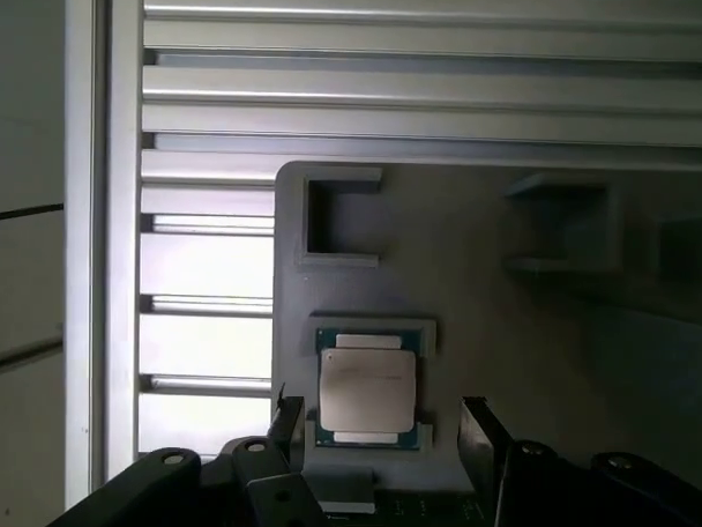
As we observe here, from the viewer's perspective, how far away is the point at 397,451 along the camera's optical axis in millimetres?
216

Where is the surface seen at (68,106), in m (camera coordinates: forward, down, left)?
(0.218, -0.076, 0.136)

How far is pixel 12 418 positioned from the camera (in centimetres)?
106.7

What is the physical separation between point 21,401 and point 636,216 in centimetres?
130.3

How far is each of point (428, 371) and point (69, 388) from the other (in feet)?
0.576

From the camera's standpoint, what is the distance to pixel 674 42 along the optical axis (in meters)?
0.216

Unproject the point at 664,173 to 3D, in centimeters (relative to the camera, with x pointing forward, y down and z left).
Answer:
(21.3, -4.2, -14.6)

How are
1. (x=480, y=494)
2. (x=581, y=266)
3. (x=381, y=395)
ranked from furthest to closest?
1. (x=381, y=395)
2. (x=581, y=266)
3. (x=480, y=494)

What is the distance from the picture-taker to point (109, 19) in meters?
0.221

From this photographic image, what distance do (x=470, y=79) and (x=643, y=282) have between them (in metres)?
0.126

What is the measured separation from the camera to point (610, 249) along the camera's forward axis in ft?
0.574

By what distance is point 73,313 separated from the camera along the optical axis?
0.220m

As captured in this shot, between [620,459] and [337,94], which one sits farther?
[337,94]

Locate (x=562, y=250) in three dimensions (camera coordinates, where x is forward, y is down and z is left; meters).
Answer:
(0.211, -0.006, -0.098)

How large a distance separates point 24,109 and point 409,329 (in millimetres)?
1202

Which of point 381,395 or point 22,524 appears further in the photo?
point 22,524

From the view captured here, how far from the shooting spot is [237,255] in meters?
0.220

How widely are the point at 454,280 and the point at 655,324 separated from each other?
9.8cm

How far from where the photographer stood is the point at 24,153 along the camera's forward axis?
103.9cm

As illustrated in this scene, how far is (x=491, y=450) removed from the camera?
0.114 metres

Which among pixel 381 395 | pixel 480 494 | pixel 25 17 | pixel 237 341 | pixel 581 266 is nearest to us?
pixel 480 494

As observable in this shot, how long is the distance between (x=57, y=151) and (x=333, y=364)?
111.3 centimetres
